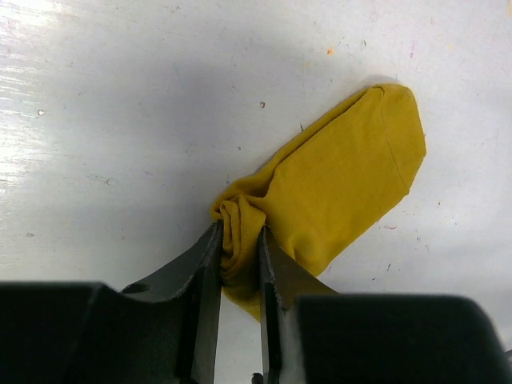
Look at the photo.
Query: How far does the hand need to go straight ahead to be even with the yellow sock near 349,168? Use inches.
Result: 1.6 inches forward.
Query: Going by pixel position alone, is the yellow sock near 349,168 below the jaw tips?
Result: No.
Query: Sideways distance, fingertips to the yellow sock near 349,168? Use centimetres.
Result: Close to 5.8 centimetres to the right.
